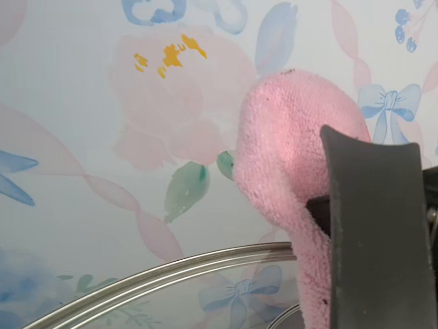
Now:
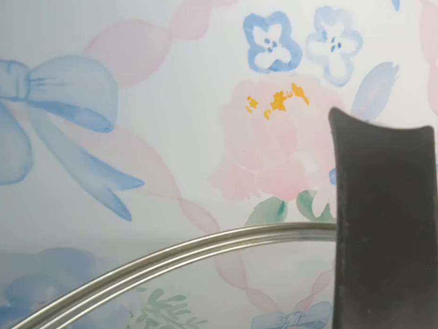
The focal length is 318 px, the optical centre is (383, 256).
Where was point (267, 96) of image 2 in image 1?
[156, 52]
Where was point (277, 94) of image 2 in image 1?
[167, 48]
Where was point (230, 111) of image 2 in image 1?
[117, 72]
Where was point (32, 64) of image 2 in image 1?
out of view
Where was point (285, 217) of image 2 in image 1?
[209, 182]
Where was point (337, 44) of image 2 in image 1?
out of view
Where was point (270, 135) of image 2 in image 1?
[170, 95]
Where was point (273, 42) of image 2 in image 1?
out of view
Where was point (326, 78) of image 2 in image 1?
[219, 26]
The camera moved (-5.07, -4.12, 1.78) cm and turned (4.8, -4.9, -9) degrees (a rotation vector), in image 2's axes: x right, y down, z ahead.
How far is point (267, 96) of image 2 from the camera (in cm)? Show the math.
Match in image 1: (156, 52)
Lens distortion: small, but non-square pixels can throw off triangulation
Estimated depth: about 37.4 cm
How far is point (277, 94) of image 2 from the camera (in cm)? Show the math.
Match in image 1: (167, 48)
Lens distortion: small, but non-square pixels can throw off triangulation
Estimated depth: about 37.7 cm
